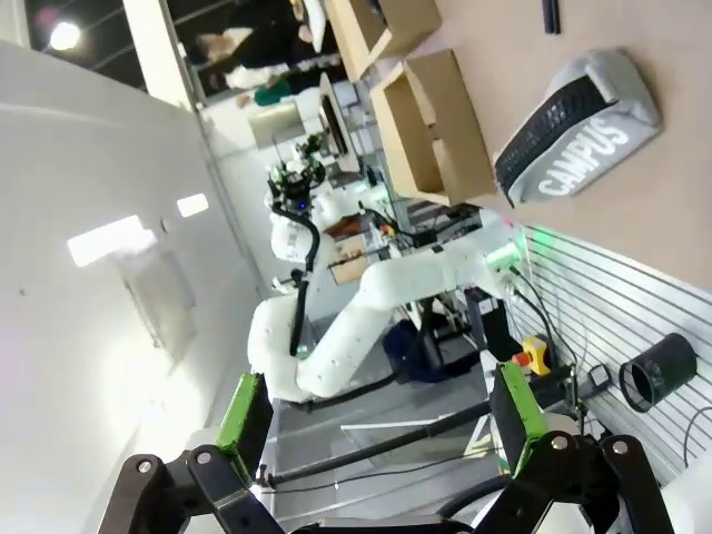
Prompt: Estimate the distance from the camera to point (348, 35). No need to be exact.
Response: 762 millimetres.

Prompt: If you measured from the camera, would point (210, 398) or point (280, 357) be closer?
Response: Should be point (280, 357).

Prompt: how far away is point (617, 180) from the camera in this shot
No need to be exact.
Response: 328 millimetres.

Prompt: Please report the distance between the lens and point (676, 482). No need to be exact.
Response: 477 millimetres, roughly.

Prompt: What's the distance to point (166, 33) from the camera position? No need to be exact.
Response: The depth is 3860 millimetres.

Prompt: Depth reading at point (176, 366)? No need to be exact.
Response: It's about 2768 millimetres away.

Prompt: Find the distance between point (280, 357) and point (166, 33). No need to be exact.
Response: Around 4702 millimetres, point to point.

